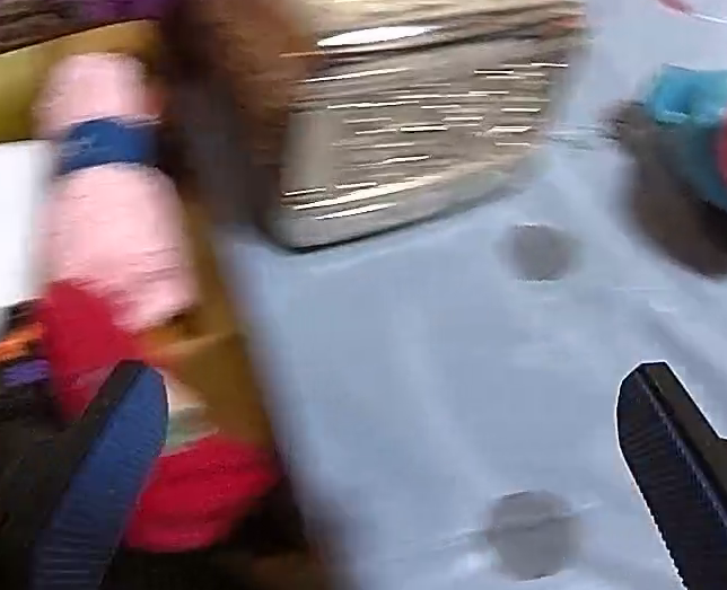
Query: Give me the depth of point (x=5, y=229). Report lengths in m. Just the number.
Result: 0.249
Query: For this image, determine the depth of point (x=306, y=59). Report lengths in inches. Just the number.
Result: 7.8
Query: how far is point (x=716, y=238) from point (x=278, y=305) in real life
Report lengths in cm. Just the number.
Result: 20.0
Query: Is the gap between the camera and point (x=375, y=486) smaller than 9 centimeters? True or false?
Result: false
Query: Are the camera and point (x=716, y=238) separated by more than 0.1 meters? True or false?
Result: true
